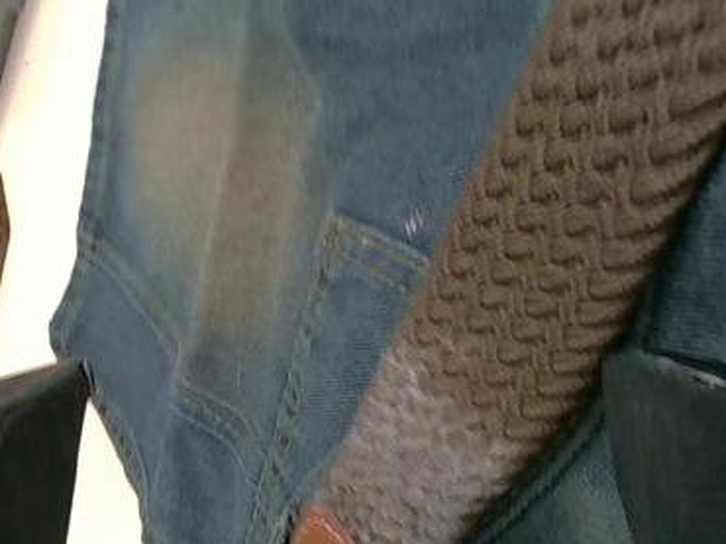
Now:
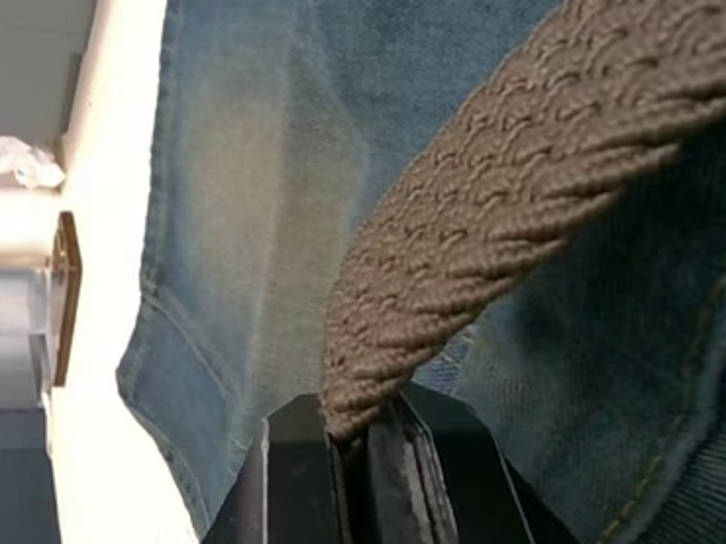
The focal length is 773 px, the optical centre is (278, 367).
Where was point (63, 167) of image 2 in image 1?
out of view
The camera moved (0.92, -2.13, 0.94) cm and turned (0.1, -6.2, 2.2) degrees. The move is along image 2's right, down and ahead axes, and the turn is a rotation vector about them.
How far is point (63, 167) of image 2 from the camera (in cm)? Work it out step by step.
In image 1: out of view, so can't triangulate
Depth by eye ≈ 68.1 cm
